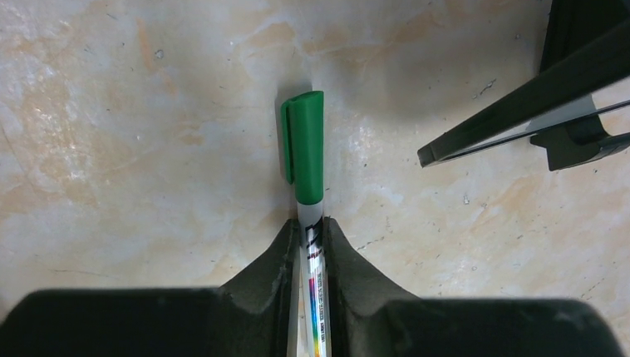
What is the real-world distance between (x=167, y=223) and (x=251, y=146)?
0.149 feet

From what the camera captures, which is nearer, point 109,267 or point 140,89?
point 140,89

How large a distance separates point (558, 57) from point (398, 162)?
0.069m

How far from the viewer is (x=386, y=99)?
5.37 inches

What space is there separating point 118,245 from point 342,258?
9.3 cm

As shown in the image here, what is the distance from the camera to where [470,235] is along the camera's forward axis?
18.0 cm

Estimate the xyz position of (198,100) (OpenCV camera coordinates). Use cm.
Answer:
(-4.0, -2.6, 12.1)

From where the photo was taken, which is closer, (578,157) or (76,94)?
(76,94)

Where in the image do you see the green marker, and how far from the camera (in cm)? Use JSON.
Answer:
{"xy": [306, 139], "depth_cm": 12.7}

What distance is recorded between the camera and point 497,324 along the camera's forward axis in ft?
0.121

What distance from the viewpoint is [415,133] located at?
0.479 feet

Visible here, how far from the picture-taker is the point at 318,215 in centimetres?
14.4

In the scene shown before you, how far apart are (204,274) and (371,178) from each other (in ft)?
0.271

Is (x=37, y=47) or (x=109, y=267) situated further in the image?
(x=109, y=267)

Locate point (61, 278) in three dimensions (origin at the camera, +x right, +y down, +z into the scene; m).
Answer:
(-0.100, 0.039, 0.139)

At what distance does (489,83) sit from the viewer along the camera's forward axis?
0.143 m

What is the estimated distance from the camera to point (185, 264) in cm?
14.9

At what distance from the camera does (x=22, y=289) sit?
0.137 metres
